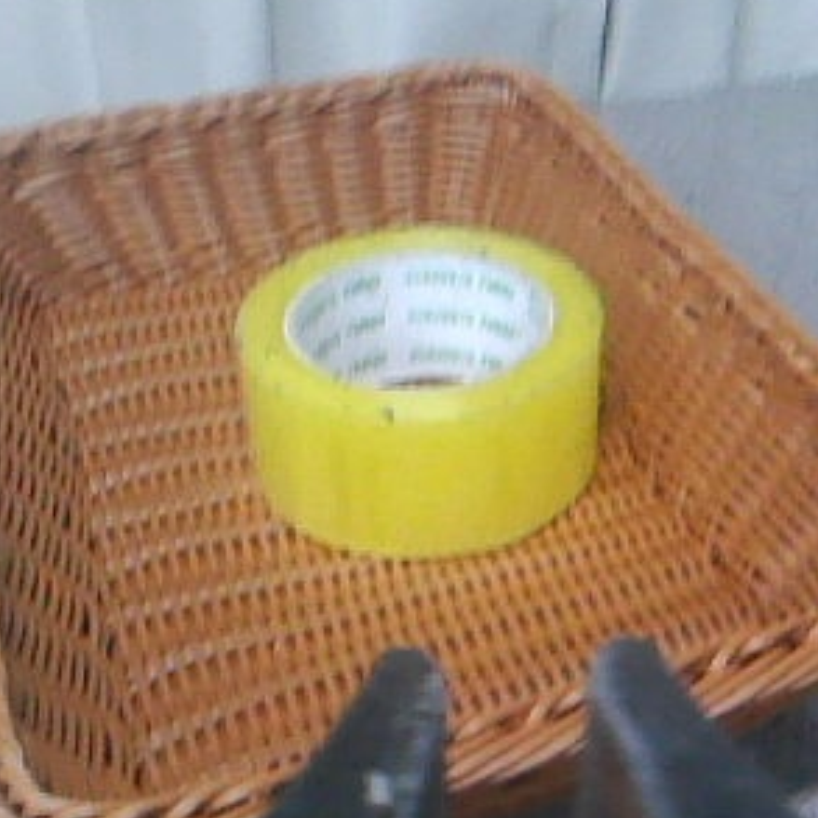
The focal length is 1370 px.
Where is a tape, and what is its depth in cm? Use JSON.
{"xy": [425, 358], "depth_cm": 43.7}
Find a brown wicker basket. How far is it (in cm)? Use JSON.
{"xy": [146, 646], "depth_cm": 36.6}
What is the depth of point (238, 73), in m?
0.619
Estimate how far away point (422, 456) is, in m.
0.369
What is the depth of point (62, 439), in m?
0.425
